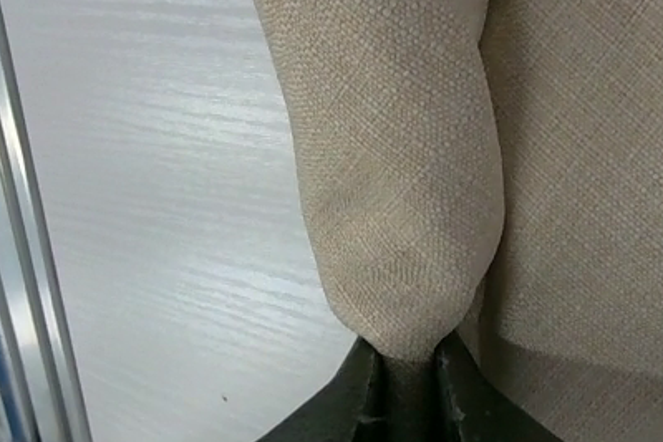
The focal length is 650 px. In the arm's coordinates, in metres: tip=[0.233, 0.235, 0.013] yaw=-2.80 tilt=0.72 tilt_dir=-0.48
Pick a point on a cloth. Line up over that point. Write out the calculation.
Cloth: at (410, 368)
Where the gripper would land: (433, 325)
Gap right in the image ≈ 0.009 m (measured parallel to the ground, though from here the point appears left of the landing spot)
Gap up in the image ≈ 0.004 m
Image right, in the arm's axes = (cos(yaw), sin(yaw)) = (cos(-2.80), sin(-2.80)) = (-0.942, -0.335)
Image up, in the arm's axes = (-sin(yaw), cos(yaw)) = (0.335, -0.942)
Move = gap right × image right + gap up × image up = 0.009 × (-0.942, -0.335) + 0.004 × (0.335, -0.942) = (-0.007, -0.007) m
New position = tip + move = (0.233, 0.235) + (-0.007, -0.007) = (0.226, 0.228) m
Distance to move = √((-0.007)² + (-0.007)²) = 0.010 m
Lined up already (within 0.02 m)? 0.010 < 0.02, so yes
